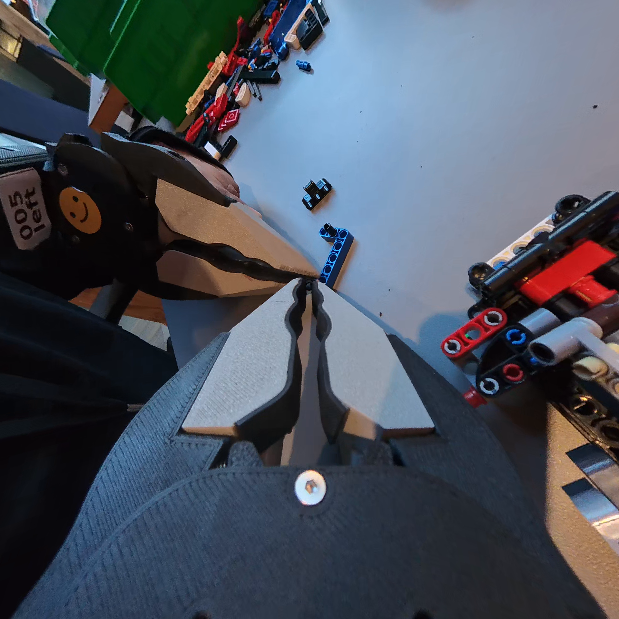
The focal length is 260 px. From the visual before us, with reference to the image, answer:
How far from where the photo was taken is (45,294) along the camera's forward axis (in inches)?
11.08

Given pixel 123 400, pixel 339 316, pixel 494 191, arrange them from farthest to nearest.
pixel 123 400
pixel 494 191
pixel 339 316

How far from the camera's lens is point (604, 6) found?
0.387ft

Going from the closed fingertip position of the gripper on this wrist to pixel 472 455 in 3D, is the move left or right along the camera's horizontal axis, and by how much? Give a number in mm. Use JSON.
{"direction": "right", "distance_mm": 38}

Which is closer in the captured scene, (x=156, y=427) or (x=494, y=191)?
(x=156, y=427)

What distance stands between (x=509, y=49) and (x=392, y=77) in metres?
0.070

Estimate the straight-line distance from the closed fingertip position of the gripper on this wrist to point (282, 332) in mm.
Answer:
62

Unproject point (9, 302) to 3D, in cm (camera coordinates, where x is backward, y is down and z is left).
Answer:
(-23.6, -0.6, 27.3)

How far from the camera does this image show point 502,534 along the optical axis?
4.4 cm

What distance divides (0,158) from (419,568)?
21.7 centimetres

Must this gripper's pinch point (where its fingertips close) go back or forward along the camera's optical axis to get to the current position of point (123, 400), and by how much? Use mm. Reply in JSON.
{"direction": "forward", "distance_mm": 101}

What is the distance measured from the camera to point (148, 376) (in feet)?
0.941

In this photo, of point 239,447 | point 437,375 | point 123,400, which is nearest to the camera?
point 239,447

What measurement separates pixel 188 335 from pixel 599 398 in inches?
10.36

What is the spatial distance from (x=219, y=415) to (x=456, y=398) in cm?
6.4

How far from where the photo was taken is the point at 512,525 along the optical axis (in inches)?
1.90

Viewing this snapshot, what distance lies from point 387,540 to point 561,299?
0.086 meters

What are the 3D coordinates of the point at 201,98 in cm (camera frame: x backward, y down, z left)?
(-36.2, -29.5, 15.1)

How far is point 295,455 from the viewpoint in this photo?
0.149 meters

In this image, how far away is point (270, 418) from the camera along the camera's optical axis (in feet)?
0.222

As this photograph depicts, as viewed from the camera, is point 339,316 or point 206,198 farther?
point 206,198

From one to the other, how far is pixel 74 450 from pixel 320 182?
28.9cm

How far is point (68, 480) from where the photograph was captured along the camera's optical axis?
201 millimetres

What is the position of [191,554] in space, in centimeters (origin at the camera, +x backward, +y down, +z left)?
(-4.2, 3.9, 1.9)

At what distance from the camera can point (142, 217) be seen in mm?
153

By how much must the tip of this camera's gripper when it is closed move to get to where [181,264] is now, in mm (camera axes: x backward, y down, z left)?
(-8, -14, 79)

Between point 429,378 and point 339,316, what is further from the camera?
point 339,316
